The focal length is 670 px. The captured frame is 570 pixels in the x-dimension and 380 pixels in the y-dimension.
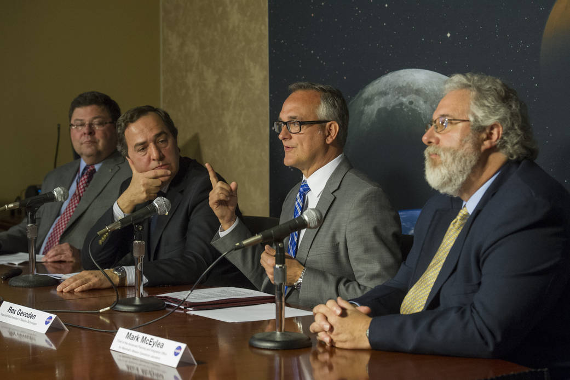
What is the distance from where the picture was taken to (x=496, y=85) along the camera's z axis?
203 cm

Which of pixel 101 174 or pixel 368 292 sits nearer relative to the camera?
pixel 368 292

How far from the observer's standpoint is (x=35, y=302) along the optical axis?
7.89 ft

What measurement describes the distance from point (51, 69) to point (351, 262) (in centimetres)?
377

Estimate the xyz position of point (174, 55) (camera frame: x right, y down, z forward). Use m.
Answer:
(-0.90, -1.10, 5.53)

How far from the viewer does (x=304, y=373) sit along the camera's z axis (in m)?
1.51

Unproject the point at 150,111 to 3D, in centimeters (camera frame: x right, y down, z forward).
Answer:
(-70, -41, 348)

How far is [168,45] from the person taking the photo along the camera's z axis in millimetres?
5633

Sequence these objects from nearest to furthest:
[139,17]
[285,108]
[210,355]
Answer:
[210,355], [285,108], [139,17]

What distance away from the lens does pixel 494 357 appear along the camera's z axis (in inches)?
64.6

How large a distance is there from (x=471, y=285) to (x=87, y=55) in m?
4.56

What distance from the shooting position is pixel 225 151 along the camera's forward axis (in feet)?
16.1

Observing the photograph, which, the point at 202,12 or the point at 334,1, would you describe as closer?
the point at 334,1

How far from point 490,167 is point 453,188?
0.13 meters

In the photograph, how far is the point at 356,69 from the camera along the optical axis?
3.63 m

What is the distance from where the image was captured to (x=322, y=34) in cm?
390

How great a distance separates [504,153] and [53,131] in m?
4.38

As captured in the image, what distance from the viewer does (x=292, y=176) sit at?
4.23 metres

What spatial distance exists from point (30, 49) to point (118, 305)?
12.5ft

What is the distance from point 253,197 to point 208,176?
1.32m

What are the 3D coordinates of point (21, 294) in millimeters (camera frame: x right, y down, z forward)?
(-1005, 399, 2572)

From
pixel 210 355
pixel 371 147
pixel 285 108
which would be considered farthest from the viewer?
pixel 371 147

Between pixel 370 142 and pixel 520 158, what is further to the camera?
pixel 370 142
